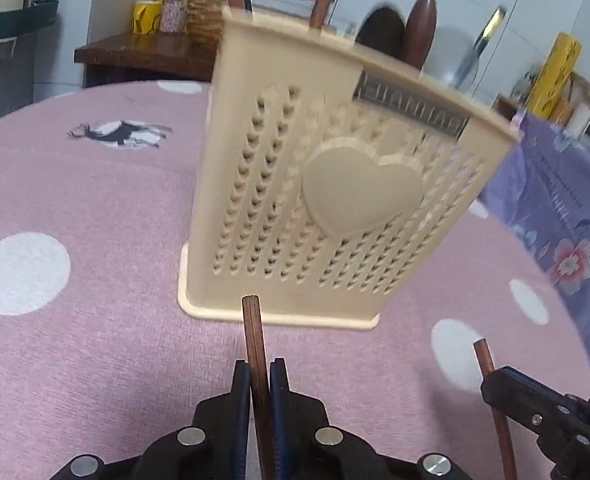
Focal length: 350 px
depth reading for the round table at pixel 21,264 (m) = 0.17
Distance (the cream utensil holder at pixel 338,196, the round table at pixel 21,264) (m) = 0.19
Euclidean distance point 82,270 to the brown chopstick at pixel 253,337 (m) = 0.12
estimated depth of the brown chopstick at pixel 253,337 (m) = 0.13
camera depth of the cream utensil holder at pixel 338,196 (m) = 0.15
